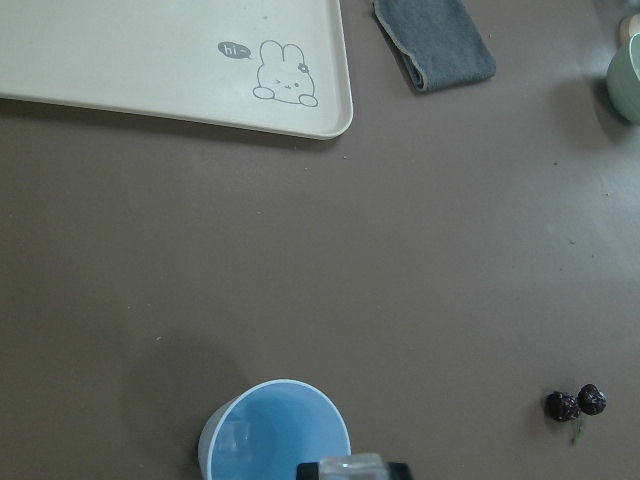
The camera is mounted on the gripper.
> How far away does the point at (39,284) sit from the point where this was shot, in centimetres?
About 28.6 cm
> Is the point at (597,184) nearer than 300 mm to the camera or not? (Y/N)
N
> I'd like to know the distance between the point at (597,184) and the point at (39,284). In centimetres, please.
About 57.8 cm
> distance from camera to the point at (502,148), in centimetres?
About 50.3 cm
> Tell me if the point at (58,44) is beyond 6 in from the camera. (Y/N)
Y
